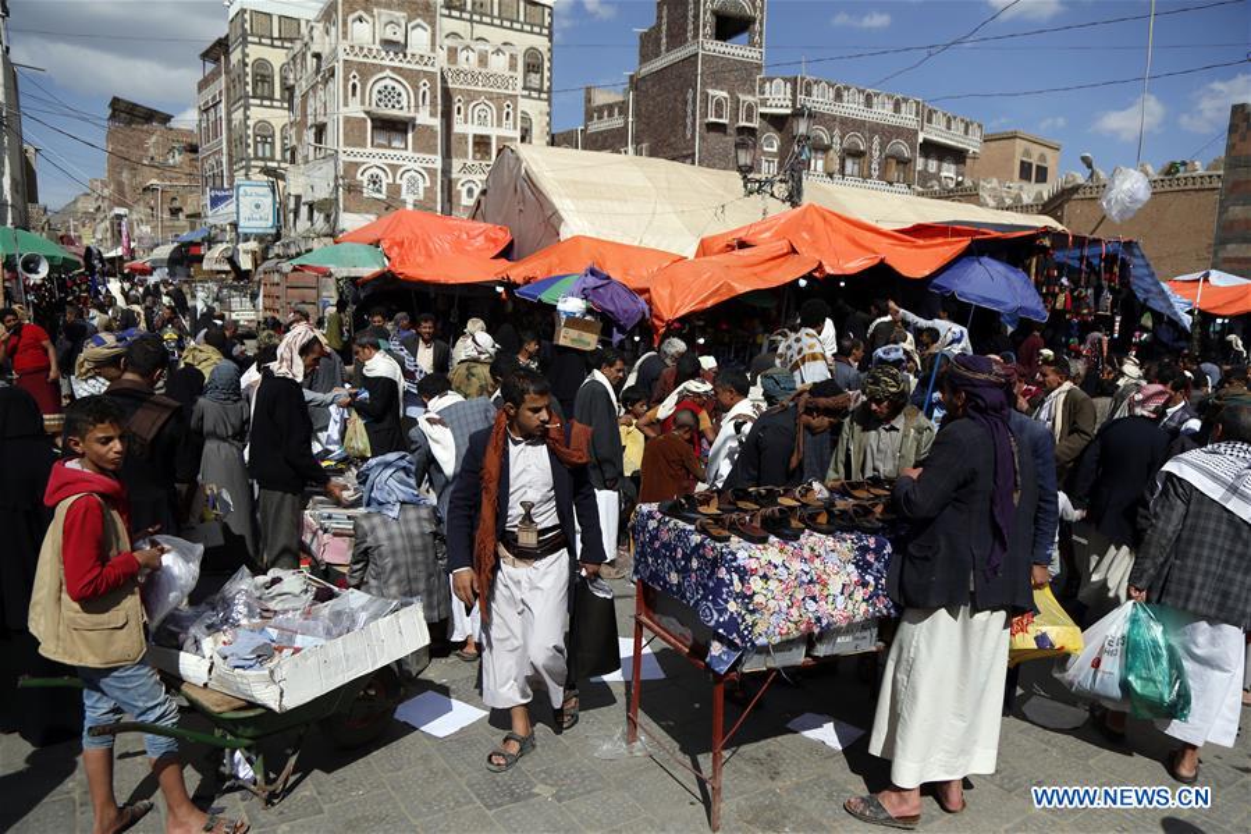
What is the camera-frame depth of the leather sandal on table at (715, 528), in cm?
319.9
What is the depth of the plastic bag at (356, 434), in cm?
594.1
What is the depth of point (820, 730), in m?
4.027
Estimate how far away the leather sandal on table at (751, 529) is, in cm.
321.7
